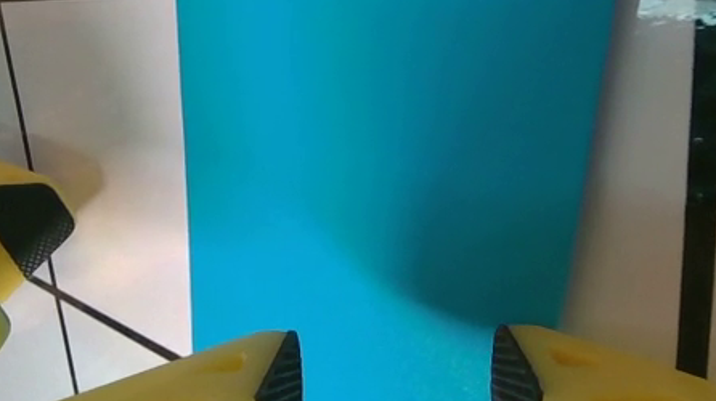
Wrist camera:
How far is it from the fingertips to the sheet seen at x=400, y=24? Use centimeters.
5.1 centimeters
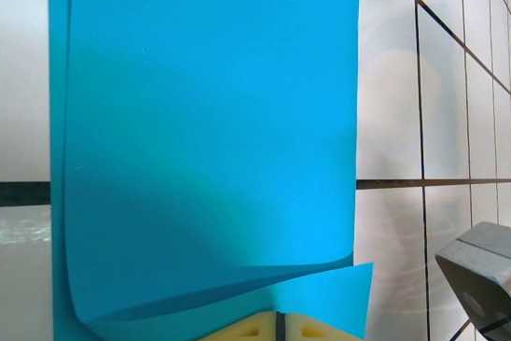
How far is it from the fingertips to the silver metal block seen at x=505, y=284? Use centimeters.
6.5 centimeters
